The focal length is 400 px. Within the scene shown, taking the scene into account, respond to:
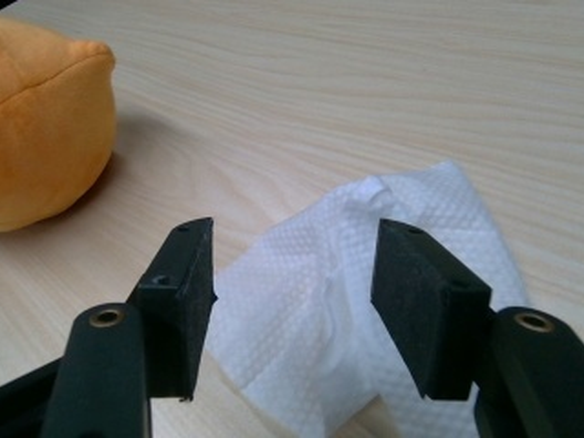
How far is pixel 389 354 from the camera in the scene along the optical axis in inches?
5.08

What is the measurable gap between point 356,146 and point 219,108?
10.4 centimetres

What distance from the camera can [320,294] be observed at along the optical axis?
0.17m

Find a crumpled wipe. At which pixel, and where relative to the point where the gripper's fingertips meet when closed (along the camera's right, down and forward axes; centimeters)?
(344,291), offset (2.0, 2.0, 3.3)

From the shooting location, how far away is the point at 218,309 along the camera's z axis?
0.564 feet

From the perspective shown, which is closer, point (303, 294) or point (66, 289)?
point (303, 294)

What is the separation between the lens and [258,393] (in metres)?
0.15

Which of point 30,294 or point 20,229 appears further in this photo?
point 20,229

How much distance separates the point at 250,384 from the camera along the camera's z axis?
149 mm

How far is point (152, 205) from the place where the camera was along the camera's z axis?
22.1 centimetres

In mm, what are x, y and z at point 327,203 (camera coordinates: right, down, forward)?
(14, -6, 167)

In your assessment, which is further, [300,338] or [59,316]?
[59,316]

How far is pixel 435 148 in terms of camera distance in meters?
0.21

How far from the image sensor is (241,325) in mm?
165

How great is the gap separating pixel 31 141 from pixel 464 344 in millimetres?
187

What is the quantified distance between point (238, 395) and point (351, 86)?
196mm

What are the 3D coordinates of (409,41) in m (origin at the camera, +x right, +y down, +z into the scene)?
(0.080, -0.123, 0.281)

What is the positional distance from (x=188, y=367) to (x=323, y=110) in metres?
0.20
